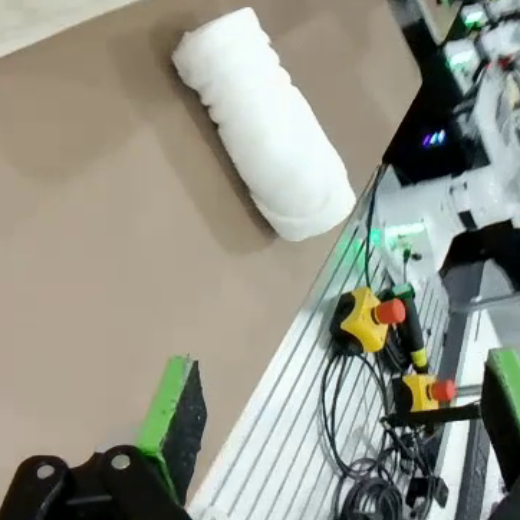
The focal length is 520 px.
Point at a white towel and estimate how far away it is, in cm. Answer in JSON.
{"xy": [262, 127], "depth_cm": 41.8}
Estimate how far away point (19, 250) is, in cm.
27.0
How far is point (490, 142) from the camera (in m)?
2.04
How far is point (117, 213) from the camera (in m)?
0.34
